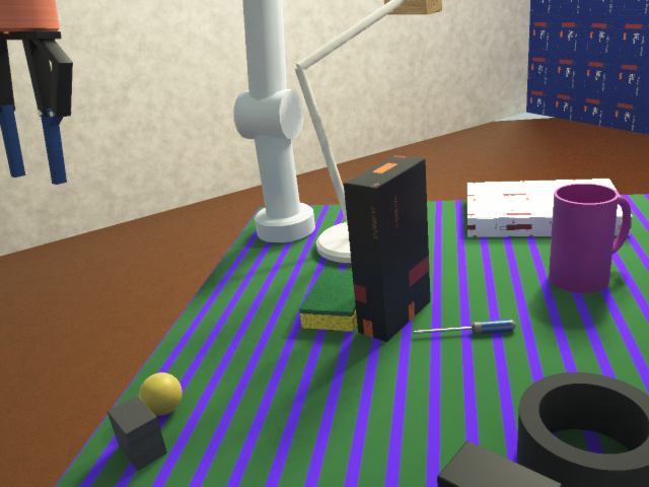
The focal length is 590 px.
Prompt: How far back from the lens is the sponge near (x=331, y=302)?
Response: 67 cm.

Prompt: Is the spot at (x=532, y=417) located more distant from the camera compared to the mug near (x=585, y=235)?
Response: No.

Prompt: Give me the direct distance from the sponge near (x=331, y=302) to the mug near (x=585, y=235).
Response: 29 cm.

